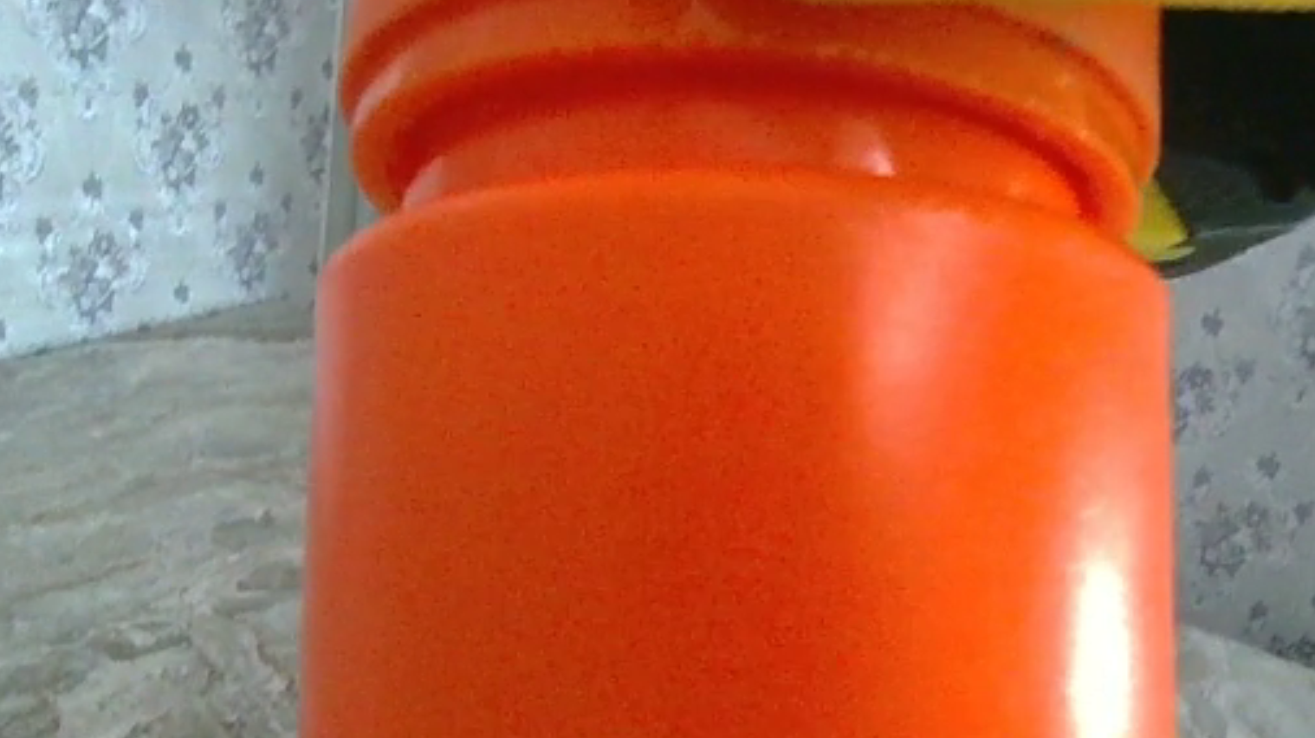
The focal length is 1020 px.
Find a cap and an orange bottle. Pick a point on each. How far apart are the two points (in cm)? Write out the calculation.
Cap: pixel (744, 11), depth ≈ 4.7 cm
Orange bottle: pixel (731, 661), depth ≈ 4.7 cm
Offset across the image ≈ 3.0 cm
Depth offset = 4.7 - 4.7 = 0.0 cm
Total distance = √(offset across the image² + depth offset²) = √(3.0² + 0.0²) = 3.0 cm
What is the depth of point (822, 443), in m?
0.046
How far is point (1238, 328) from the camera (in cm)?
54.8
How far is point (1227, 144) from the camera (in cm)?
11.3
